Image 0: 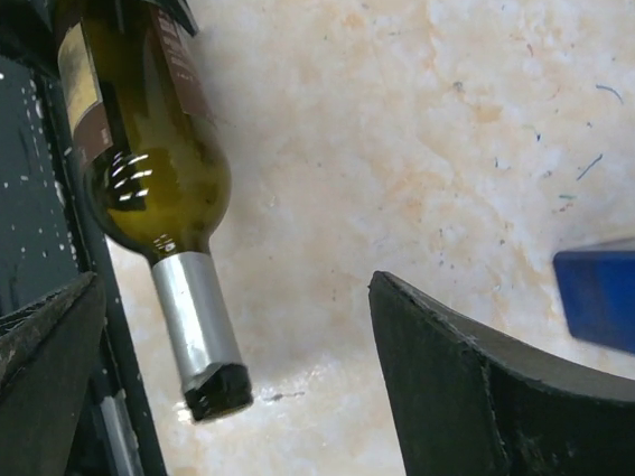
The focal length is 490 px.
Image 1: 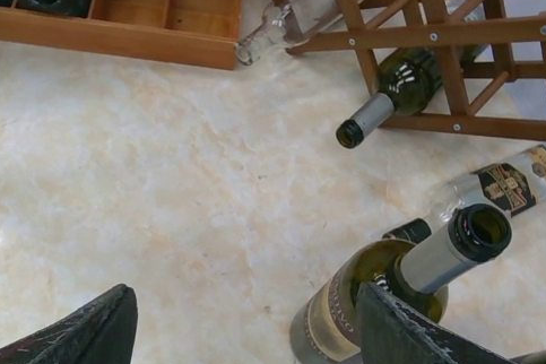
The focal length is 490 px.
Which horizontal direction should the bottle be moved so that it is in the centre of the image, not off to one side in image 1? left
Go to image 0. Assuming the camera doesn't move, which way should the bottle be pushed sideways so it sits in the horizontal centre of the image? right
